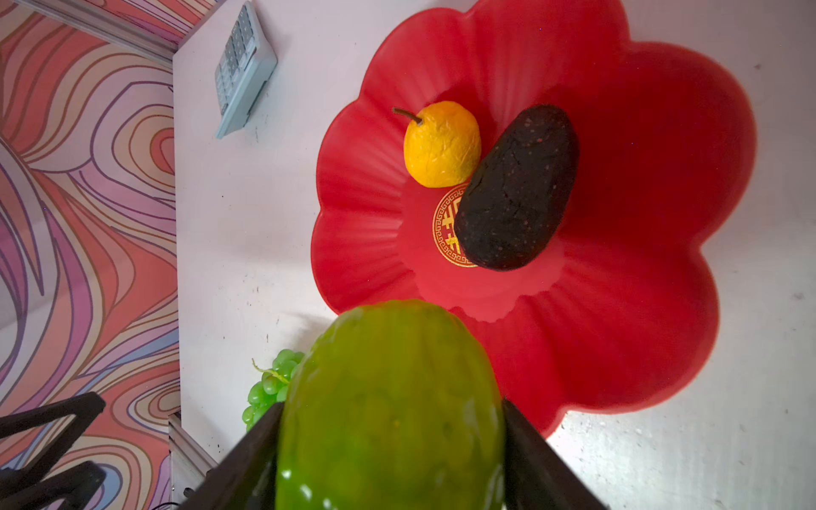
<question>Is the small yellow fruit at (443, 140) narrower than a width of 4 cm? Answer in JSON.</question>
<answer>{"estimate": false}</answer>
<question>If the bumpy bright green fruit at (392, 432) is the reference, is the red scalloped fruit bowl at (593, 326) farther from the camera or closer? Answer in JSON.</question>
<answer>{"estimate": "farther"}</answer>
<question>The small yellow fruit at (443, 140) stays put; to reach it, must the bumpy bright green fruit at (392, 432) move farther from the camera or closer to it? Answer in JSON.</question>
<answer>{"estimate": "farther"}</answer>
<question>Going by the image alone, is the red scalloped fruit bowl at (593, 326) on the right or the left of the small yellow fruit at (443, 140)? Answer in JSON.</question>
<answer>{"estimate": "right"}</answer>
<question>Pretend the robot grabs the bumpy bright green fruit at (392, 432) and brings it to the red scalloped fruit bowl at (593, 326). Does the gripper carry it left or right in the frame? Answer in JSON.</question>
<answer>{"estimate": "right"}</answer>
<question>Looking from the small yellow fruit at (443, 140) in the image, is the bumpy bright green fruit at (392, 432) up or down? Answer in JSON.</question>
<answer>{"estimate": "down"}</answer>
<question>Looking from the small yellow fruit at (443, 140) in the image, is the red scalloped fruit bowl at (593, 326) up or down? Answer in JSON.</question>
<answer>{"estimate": "down"}</answer>
